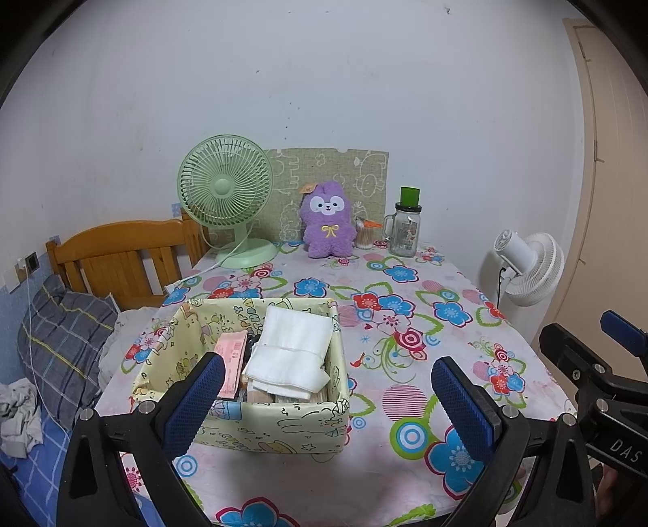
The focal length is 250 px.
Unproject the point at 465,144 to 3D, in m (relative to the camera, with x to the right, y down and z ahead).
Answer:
(0.472, -0.471, 0.653)

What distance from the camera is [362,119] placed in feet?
2.031

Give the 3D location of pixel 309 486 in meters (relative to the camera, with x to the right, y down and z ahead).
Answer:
(-0.017, 0.201, 0.186)

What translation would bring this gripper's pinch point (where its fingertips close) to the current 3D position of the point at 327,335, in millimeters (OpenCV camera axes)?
(1, 17, 116)

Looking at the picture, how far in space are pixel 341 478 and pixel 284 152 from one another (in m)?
0.755

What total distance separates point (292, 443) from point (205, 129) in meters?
0.803

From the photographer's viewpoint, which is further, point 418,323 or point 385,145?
point 385,145

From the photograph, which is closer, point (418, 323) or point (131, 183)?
point (418, 323)

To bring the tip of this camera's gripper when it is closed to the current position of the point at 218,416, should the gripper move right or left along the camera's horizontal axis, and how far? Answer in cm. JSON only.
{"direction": "left", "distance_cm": 8.8}

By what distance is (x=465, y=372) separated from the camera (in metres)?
0.311

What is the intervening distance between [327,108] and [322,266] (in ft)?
1.537

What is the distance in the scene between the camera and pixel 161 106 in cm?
51.4

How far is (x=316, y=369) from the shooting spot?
0.727 ft

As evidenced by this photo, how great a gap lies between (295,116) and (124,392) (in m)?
0.763

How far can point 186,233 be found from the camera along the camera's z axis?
69.0cm

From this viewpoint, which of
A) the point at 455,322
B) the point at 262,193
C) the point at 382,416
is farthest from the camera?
the point at 262,193

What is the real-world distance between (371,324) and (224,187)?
40.4cm

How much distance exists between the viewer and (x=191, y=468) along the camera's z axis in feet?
0.603

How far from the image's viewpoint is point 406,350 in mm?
354

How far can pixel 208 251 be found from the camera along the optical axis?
0.713 meters

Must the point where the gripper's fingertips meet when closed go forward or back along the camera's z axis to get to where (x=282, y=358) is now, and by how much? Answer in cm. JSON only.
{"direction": "forward", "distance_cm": 9.6}

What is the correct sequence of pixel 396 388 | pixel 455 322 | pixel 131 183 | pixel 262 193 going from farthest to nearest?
pixel 131 183
pixel 262 193
pixel 455 322
pixel 396 388

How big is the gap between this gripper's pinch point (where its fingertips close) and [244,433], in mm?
134

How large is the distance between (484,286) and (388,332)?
79.2 centimetres

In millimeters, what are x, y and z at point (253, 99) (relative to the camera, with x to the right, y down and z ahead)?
(-213, -537, 562)

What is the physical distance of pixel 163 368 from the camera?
0.706 ft
